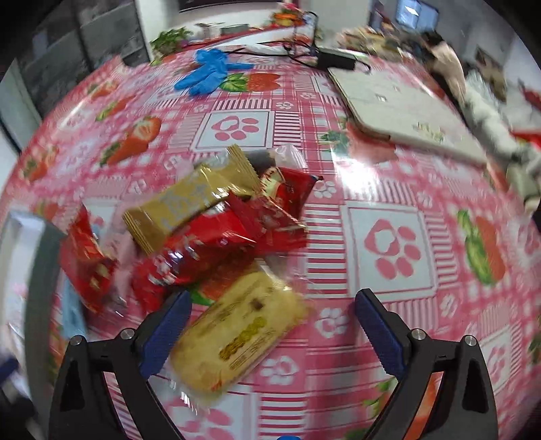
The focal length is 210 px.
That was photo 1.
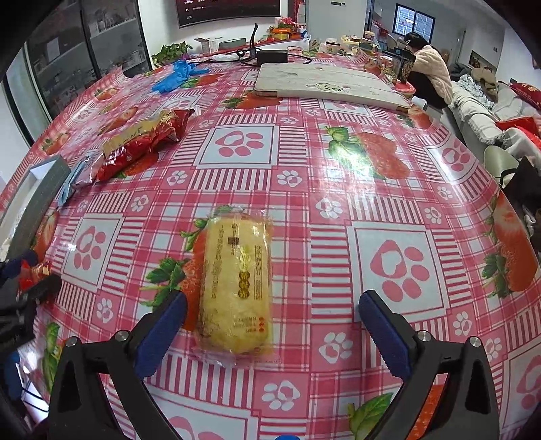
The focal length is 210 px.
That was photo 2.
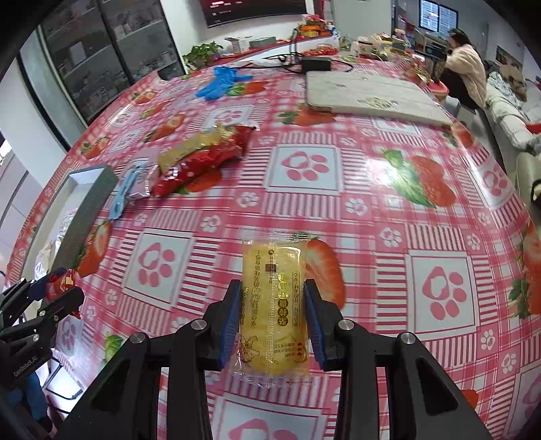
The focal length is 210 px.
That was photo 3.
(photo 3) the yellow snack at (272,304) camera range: 11 cm
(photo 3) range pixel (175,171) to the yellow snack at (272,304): 18 cm
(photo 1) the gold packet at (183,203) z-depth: 12 cm
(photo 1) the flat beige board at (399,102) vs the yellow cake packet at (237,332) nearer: The yellow cake packet
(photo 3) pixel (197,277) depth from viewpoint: 16 cm
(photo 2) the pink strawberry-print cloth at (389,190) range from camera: 16 cm
